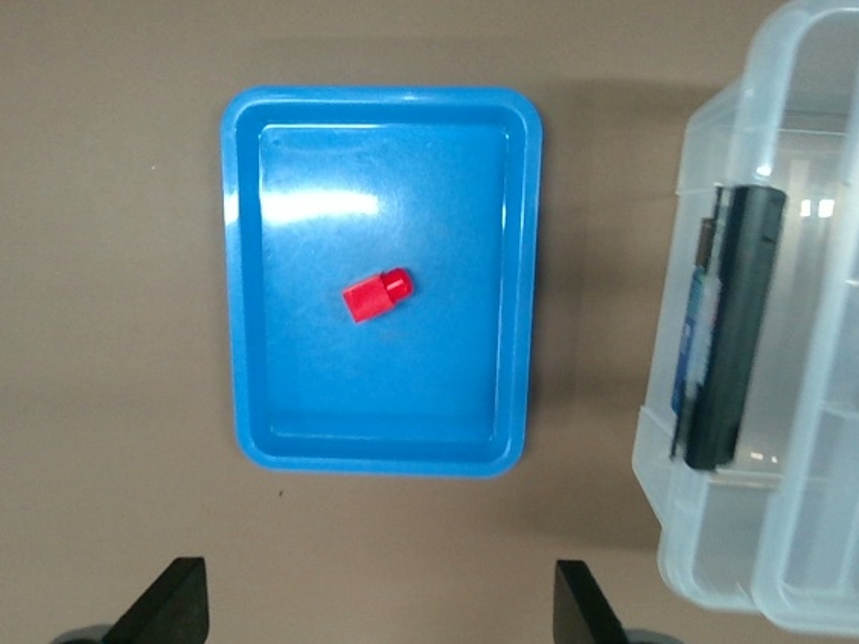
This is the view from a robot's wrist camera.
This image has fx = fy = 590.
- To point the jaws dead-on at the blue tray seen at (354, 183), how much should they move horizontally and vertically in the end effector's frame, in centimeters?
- Move the gripper 4.6 centimeters left and 19.6 centimeters up.
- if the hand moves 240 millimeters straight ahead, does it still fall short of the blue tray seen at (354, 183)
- yes
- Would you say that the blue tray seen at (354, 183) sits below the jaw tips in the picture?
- No.
